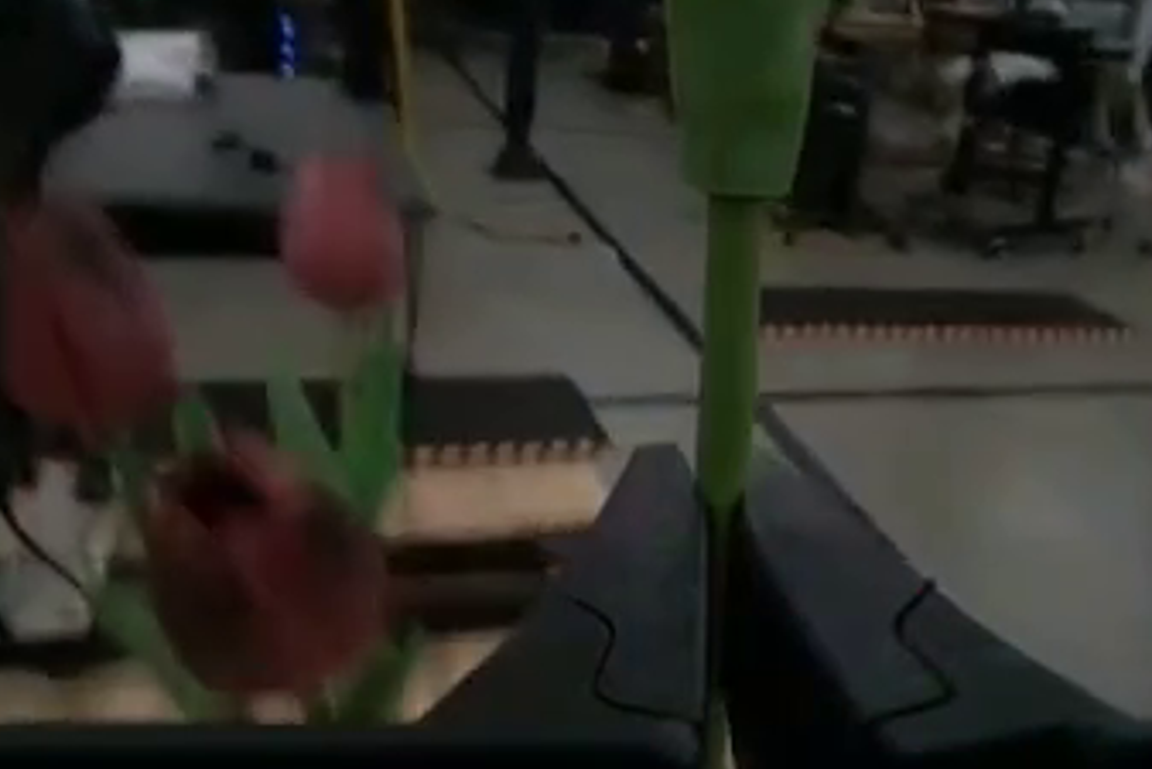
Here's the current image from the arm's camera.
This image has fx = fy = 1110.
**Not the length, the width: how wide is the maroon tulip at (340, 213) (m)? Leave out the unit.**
0.033

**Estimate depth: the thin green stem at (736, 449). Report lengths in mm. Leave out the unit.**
95

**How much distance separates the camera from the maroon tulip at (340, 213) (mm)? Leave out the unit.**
300

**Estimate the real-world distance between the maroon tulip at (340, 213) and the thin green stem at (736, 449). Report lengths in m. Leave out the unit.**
0.225

